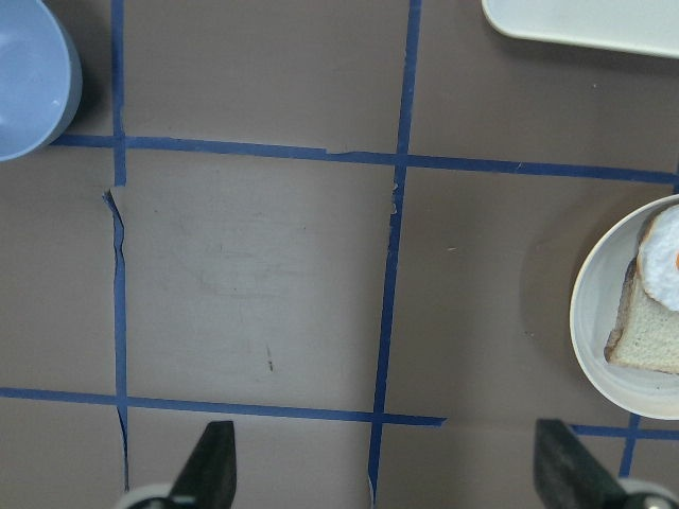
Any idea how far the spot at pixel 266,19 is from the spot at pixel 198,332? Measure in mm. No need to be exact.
roughly 274 mm

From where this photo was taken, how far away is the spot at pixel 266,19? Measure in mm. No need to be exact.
roughly 397 mm

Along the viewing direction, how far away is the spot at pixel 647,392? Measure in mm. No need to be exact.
roughly 447 mm

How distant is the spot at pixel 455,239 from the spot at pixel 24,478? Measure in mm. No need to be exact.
roughly 470 mm

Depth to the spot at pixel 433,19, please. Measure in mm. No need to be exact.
roughly 396 mm

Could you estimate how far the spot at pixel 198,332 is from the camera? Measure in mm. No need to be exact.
roughly 446 mm

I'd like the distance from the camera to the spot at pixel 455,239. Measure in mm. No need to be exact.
roughly 430 mm

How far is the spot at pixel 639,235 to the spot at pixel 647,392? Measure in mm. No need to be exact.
roughly 147 mm

